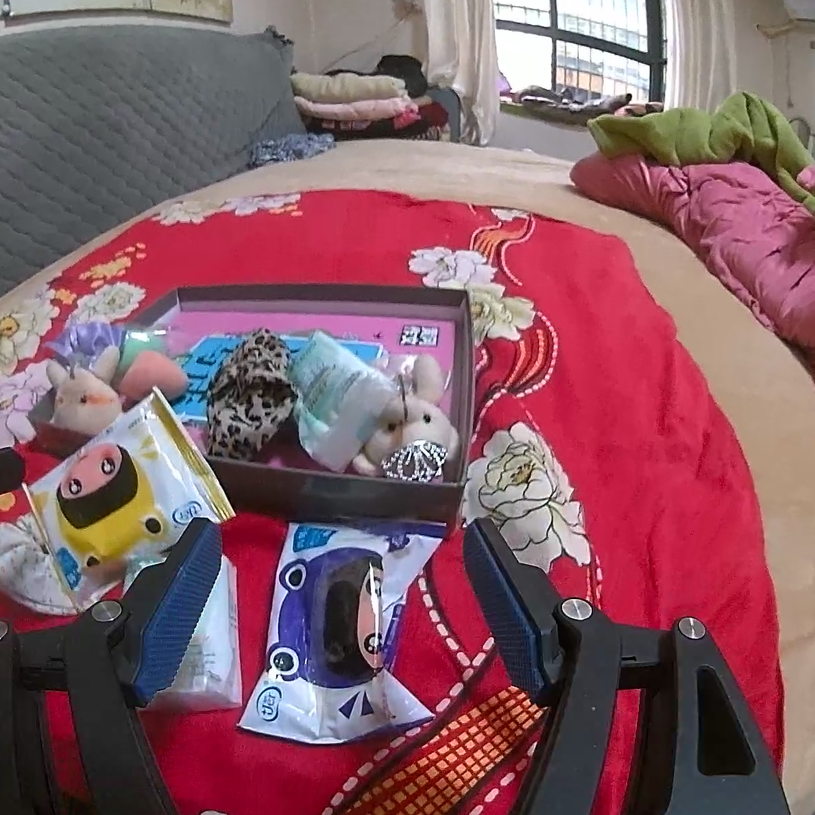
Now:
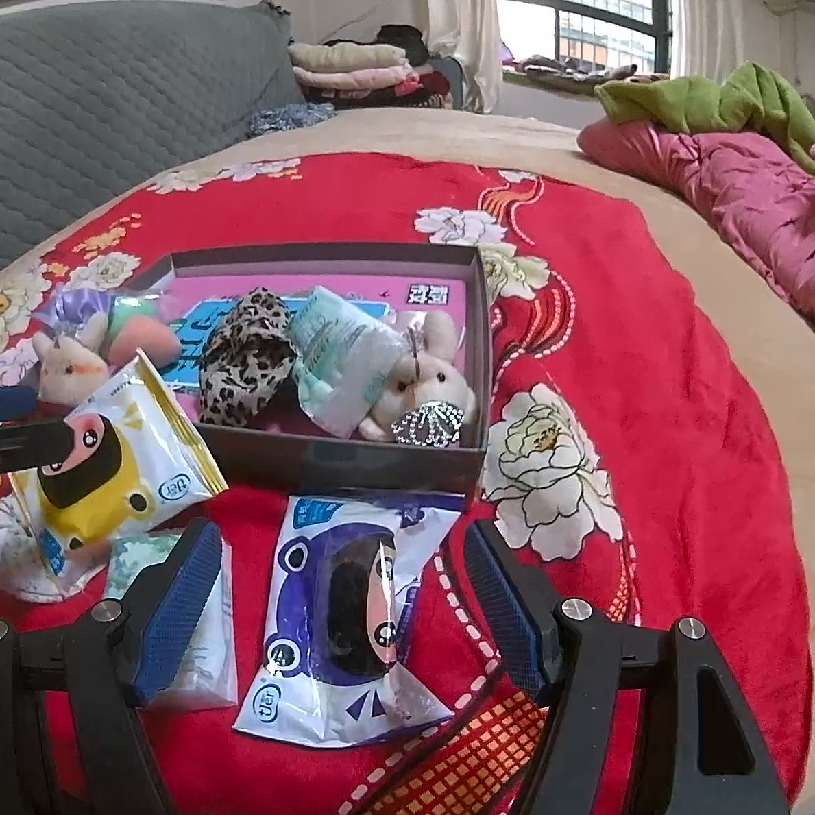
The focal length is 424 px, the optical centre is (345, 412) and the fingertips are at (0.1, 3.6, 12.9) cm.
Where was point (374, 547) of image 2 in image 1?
[365, 568]
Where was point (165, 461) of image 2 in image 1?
[178, 489]
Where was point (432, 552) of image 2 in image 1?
[416, 574]
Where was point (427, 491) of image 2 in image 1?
[413, 520]
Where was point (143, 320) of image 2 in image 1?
[153, 355]
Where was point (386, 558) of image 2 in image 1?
[375, 578]
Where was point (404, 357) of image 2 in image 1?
[394, 400]
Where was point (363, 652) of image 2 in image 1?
[354, 659]
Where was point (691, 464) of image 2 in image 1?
[662, 494]
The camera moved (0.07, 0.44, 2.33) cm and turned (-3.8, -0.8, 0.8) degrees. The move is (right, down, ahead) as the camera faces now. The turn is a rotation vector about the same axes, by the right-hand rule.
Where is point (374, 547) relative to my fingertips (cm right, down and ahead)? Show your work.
Same point in image 1: (365, 568)
Lens distortion: too large to triangulate
Depth by eye ≈ 14.7 cm
Right of the camera = (x − centre x) × depth / focal length = (374 − 345) × 14.7 / 424 = 1.0 cm
Down from the camera = (y − centre y) × depth / focal length = (547 − 412) × 14.7 / 424 = 4.7 cm
Offset = (right, down, depth) − fingertips = (1.0, 4.7, 14.7) − (0.1, 3.6, 12.9) = (0.9, 1.1, 1.8) cm
Between the fingers? maybe
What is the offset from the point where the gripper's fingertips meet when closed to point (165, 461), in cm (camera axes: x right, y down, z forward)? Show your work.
Same point in image 1: (178, 489)
Lens distortion: small
With the camera's turn undone = (178, 489) rotated by (3.8, 0.8, -0.8) degrees = (187, 462)
Parallax in x = 187 − 165 = 22 px
Pixels from centre = 187 − 345 = -158 px
Depth = (focal length × move right − pixels from centre × move ahead) / parallax = (424 × 0.07 − (-158) × 2.33) / 22 = (29.68 − (-368.14)) / 22 = 397.82 / 22 = 18.1 cm
Right of the camera ≈ -8.3 cm
Down from the camera ≈ 2.2 cm
Offset = (right, down, depth) − fingertips = (-8.3, 2.2, 18.1) − (0.1, 3.6, 12.9) = (-8.4, -1.4, 5.2) cm
Between the fingers? no
